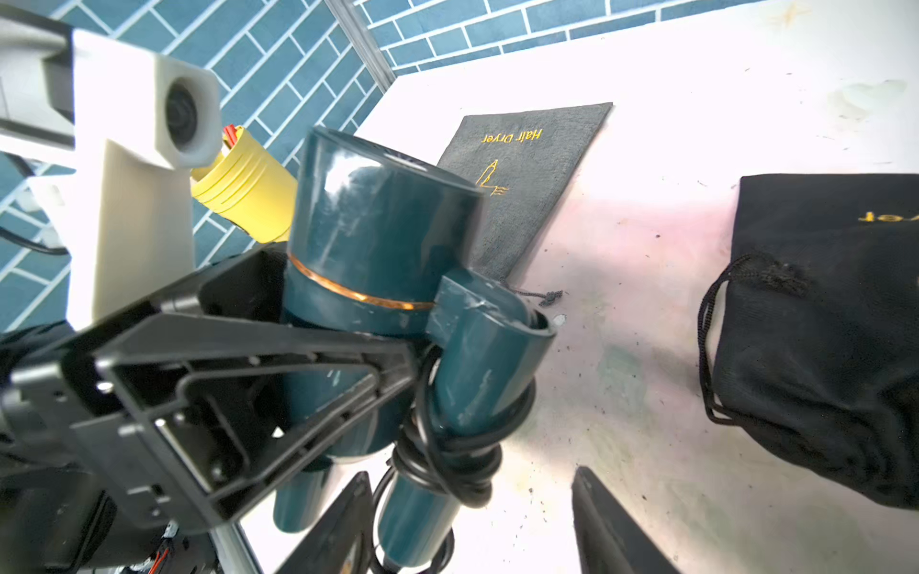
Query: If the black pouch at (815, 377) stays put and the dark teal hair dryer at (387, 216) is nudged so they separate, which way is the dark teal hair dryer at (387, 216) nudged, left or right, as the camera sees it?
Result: left
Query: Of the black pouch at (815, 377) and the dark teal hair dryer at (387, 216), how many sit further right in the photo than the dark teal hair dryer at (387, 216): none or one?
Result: one
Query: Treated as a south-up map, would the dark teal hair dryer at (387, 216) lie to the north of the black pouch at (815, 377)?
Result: no
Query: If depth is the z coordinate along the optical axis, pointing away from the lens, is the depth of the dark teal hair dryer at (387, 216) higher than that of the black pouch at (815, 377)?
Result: no
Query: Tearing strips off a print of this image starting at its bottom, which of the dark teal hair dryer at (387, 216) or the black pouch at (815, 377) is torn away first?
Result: the black pouch
